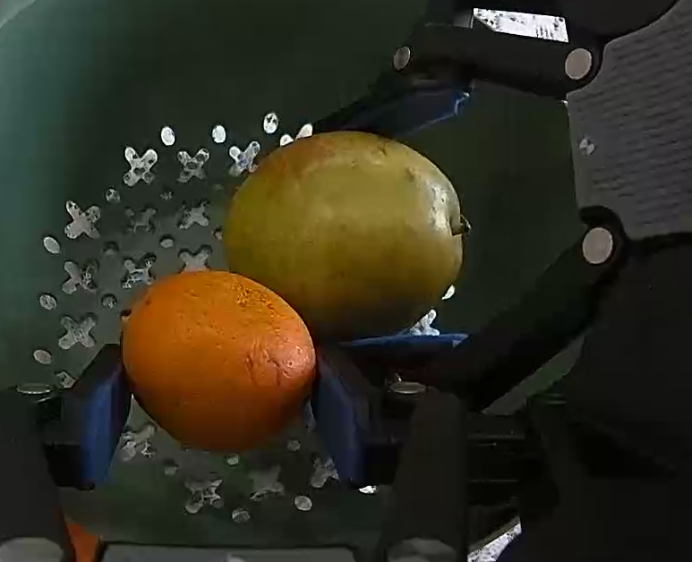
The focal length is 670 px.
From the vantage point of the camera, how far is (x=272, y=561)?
65 millimetres

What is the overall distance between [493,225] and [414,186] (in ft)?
0.20

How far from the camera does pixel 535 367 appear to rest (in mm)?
139

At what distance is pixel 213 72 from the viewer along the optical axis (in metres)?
0.23

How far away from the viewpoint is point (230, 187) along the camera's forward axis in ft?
0.84

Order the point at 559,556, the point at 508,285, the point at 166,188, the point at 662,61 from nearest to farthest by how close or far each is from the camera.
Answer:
the point at 559,556 → the point at 662,61 → the point at 508,285 → the point at 166,188

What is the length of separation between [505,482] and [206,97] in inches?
7.50

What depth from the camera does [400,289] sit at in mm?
179

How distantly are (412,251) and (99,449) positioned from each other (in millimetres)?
99

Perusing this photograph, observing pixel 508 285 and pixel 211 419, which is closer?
pixel 211 419

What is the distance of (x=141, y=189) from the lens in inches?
9.54

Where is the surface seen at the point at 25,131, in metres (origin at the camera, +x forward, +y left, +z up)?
(0.183, 0.097, 0.045)

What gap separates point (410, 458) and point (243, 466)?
12.9 centimetres

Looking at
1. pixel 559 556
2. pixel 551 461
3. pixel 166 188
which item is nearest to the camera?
pixel 559 556

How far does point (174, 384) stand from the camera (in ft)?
0.42

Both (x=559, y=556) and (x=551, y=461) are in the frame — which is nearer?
(x=559, y=556)

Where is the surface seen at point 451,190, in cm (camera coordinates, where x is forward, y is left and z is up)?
(19.0, -3.1, 2.5)

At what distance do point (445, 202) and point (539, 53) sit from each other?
54 mm

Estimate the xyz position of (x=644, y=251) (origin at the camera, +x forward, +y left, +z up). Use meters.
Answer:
(0.117, -0.057, 0.004)

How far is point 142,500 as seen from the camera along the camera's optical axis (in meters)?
0.18

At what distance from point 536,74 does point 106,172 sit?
0.16 meters

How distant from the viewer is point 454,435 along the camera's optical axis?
0.10 meters
